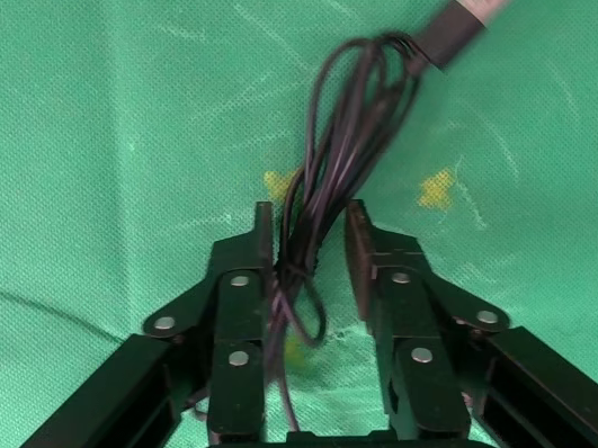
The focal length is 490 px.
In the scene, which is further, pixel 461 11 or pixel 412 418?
pixel 461 11

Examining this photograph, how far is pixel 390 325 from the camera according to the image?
93 mm

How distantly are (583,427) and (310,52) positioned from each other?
115 millimetres

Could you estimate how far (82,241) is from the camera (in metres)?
0.143

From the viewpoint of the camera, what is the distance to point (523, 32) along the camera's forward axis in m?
0.156

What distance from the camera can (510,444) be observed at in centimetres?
9.0

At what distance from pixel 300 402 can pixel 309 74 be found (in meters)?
0.105

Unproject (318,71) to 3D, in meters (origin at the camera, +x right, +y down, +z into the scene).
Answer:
(0.006, -0.046, 0.147)

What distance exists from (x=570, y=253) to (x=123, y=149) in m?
0.151

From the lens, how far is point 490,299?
0.168 meters

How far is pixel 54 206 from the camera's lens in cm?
14.0

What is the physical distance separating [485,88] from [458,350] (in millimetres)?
94

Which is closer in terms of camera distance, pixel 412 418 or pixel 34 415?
pixel 412 418

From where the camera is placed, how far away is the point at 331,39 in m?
0.146

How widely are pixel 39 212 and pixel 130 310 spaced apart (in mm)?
39

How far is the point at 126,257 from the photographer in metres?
0.146

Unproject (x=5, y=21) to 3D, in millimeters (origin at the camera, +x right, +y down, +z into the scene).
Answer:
(-81, -56, 130)

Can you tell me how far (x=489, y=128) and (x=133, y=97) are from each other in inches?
4.37

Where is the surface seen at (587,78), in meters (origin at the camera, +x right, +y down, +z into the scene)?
(0.094, -0.048, 0.163)

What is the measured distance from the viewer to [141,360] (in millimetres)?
85

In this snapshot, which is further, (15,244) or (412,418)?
(15,244)
